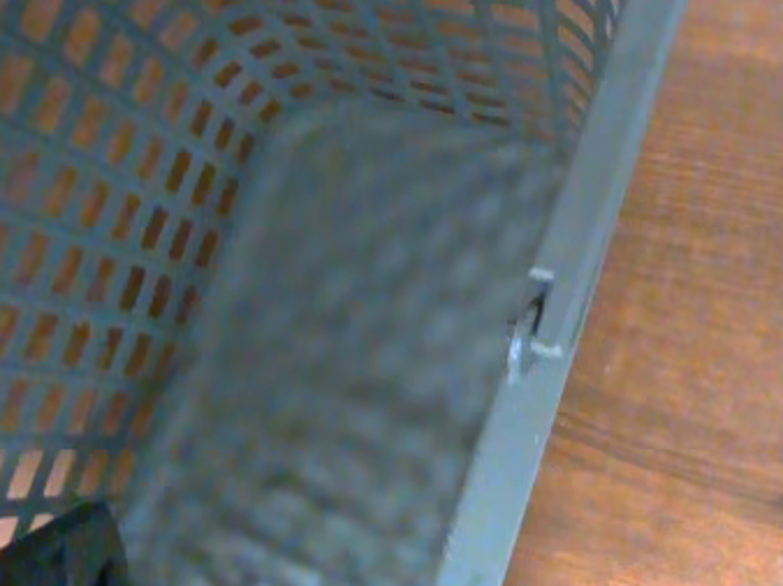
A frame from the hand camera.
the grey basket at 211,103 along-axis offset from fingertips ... 38.6 cm
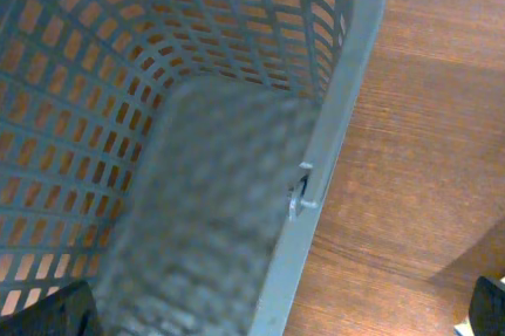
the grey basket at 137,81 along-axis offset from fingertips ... 38.7 cm
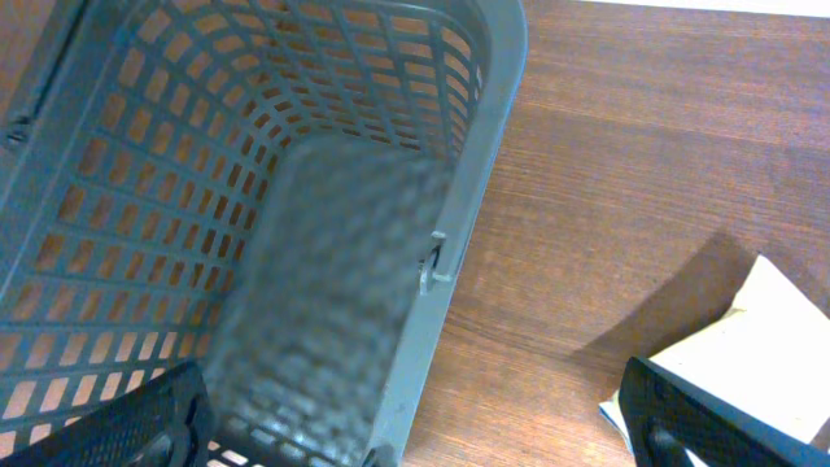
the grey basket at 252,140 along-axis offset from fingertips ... 38.4 cm
